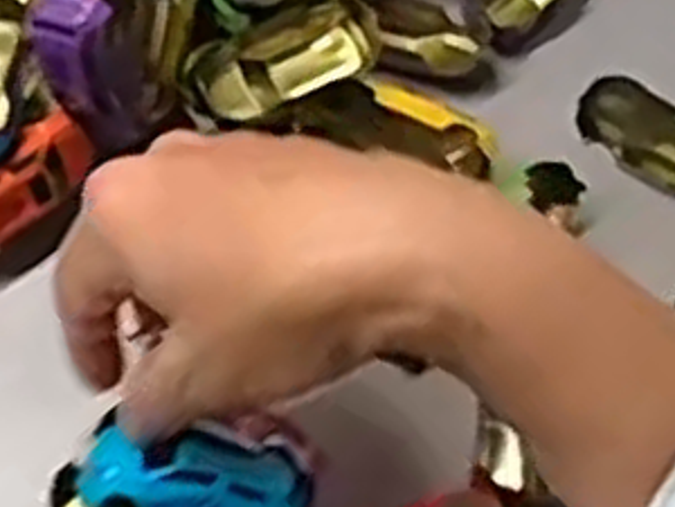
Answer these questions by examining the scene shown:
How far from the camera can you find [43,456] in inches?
17.49

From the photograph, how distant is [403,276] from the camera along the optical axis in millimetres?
348

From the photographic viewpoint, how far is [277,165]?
1.197 ft

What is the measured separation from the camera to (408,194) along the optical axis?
357 mm

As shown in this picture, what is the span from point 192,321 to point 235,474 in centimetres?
7.2

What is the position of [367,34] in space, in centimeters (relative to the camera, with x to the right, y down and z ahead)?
(1.1, -7.9, 54.3)

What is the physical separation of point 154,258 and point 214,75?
167mm

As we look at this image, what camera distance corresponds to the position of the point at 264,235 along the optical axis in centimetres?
35.9

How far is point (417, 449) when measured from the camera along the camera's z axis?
47.3 cm

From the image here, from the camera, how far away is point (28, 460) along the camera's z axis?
444 mm

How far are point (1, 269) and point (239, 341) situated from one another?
16.3 cm

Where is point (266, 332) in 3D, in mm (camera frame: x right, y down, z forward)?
(-17, 19, 362)

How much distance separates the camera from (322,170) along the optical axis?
14.25 inches

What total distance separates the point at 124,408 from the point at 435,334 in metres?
0.116

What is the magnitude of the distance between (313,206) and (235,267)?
0.079 feet

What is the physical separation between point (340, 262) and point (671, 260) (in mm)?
218

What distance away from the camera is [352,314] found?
1.158 feet

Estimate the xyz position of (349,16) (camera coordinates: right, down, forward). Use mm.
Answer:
(4, -85, 540)
